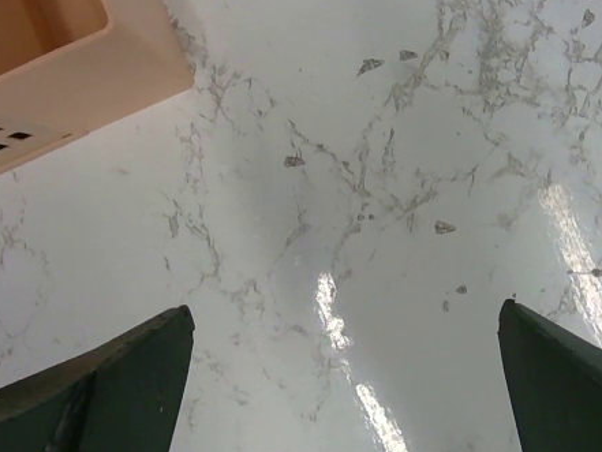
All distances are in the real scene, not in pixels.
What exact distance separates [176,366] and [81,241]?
0.615 feet

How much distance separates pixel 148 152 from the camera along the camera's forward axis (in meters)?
0.29

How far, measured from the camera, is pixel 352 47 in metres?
0.28

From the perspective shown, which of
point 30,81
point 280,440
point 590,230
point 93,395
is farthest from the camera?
point 280,440

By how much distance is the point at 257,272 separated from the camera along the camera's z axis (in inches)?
11.32

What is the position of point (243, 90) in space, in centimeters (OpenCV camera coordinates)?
(-2.9, -7.0, 28.6)

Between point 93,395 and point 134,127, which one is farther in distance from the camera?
point 134,127

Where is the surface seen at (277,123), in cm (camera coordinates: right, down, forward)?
(-1.2, -5.3, 28.4)

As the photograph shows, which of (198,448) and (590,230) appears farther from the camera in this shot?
(198,448)

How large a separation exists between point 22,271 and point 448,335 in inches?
9.24

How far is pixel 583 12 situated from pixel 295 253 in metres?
0.19

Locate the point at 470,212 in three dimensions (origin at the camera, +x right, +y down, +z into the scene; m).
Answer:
(0.088, -0.007, 0.271)

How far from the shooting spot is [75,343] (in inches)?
11.93

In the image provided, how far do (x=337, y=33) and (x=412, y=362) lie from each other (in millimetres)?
176

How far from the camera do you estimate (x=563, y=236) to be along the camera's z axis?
0.26 meters

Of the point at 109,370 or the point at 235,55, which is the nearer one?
the point at 109,370

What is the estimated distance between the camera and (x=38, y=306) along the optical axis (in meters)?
0.30

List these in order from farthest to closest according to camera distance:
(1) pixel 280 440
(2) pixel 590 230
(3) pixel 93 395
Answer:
(1) pixel 280 440 → (2) pixel 590 230 → (3) pixel 93 395

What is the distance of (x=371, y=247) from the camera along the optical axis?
0.914 ft

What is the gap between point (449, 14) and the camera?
27.0cm

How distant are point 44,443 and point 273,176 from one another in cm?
21.4

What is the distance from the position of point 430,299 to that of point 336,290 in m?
0.05

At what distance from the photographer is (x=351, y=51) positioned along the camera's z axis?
0.28m
